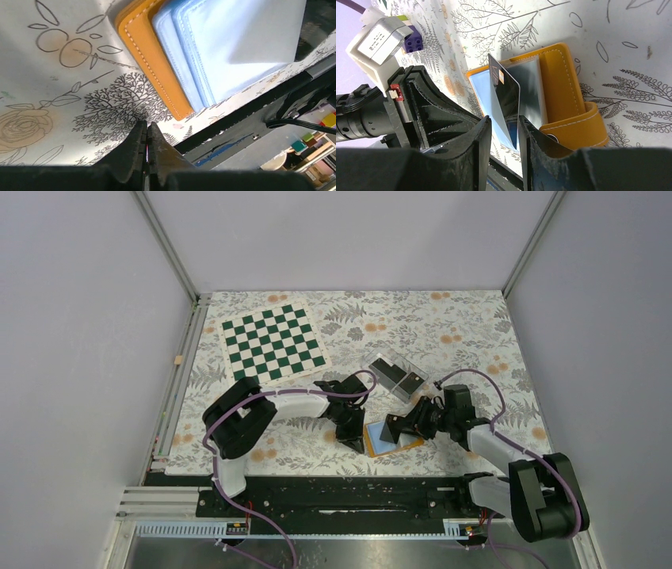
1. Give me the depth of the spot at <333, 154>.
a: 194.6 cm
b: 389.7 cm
b
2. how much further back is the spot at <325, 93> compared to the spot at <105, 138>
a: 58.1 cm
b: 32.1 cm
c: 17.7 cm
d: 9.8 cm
c
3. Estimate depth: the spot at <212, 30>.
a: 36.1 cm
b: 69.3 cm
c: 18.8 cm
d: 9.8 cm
d
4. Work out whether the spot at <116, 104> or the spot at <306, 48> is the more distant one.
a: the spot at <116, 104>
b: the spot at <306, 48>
b
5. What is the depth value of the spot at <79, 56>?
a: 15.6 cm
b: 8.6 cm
b
